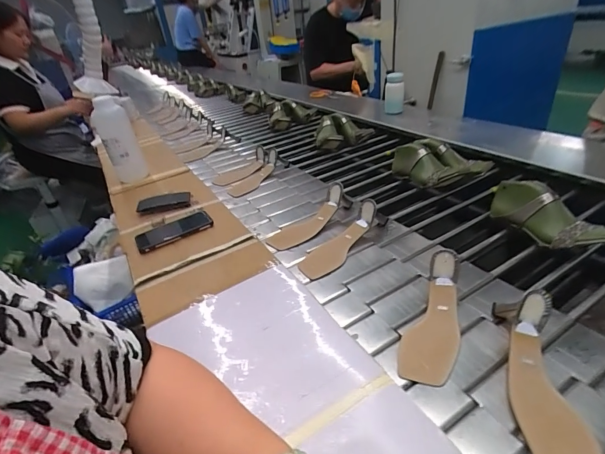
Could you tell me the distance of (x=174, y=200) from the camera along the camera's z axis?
34.22 inches

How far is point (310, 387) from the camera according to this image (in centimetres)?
42.2

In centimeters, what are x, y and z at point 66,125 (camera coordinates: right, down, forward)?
(-123.7, -53.5, 178.0)

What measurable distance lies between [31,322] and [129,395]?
0.118 m

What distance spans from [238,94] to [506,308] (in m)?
1.902

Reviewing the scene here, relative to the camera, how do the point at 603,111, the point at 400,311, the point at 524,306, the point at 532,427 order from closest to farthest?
1. the point at 532,427
2. the point at 524,306
3. the point at 400,311
4. the point at 603,111

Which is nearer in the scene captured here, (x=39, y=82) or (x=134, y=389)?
(x=134, y=389)

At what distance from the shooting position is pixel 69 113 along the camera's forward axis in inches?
68.61

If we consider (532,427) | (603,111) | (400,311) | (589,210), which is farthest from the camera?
(603,111)

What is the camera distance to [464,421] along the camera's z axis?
40.6 cm

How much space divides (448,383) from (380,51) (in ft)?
6.309

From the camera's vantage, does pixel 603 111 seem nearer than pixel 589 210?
No

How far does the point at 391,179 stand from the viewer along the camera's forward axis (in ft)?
3.255

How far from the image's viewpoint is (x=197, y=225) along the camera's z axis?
77.9cm

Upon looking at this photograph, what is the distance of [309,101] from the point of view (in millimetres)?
1683

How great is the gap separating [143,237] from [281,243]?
0.314 metres

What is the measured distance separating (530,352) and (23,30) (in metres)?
2.154

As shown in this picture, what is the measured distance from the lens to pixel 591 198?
77.8 centimetres

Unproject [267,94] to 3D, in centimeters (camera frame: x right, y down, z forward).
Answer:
(-19.4, -72.1, 185.1)

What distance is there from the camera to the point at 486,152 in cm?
89.0

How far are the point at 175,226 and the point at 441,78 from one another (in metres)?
1.414

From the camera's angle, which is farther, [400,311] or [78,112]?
[78,112]

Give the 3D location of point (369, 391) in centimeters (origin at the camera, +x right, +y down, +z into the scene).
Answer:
(8.1, 19.8, 40.6)
